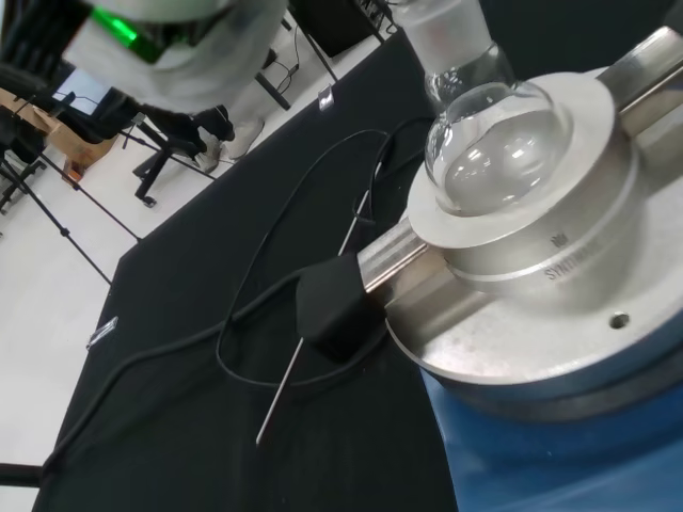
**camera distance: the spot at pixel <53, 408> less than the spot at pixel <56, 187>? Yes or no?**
Yes.

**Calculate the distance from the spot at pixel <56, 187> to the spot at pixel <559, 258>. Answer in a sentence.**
Between the spot at pixel <56, 187> and the spot at pixel <559, 258>, the distance is 4.983 m.

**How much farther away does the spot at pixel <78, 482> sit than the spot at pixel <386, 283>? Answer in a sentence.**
With the spot at pixel <386, 283> set to zero depth, the spot at pixel <78, 482> sits at 0.261 m.

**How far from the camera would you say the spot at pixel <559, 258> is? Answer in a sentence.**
The camera is separated from the spot at pixel <559, 258> by 0.206 m.

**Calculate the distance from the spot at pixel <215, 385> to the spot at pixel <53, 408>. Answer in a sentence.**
The spot at pixel <215, 385> and the spot at pixel <53, 408> are 2.213 m apart.

